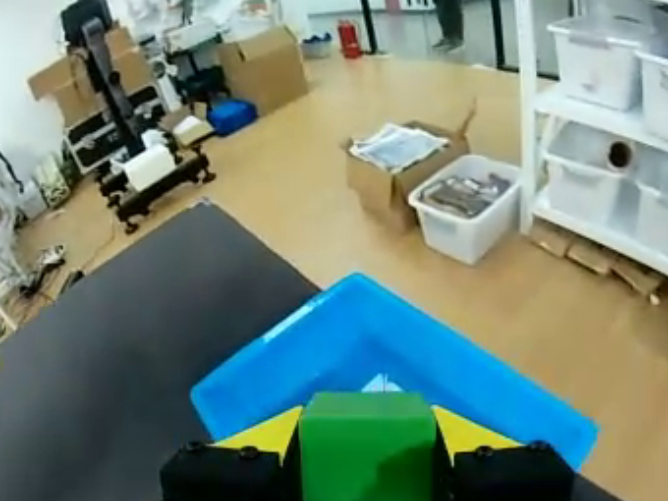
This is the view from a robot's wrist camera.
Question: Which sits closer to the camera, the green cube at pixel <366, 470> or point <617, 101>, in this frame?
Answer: the green cube at pixel <366, 470>

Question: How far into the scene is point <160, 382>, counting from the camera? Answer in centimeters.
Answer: 39.3 centimeters

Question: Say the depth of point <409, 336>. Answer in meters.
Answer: 0.312 meters

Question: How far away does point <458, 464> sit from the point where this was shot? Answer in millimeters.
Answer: 77 millimeters

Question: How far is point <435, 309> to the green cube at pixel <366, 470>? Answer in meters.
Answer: 1.242 meters

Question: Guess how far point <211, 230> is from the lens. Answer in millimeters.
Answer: 583 millimeters

